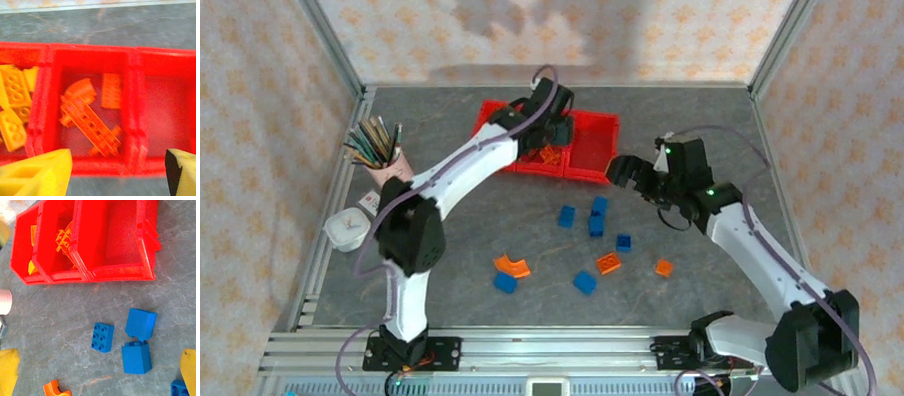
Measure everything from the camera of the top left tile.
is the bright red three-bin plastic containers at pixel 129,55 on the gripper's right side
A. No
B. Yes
B
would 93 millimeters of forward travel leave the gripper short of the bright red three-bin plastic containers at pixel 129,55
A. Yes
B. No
A
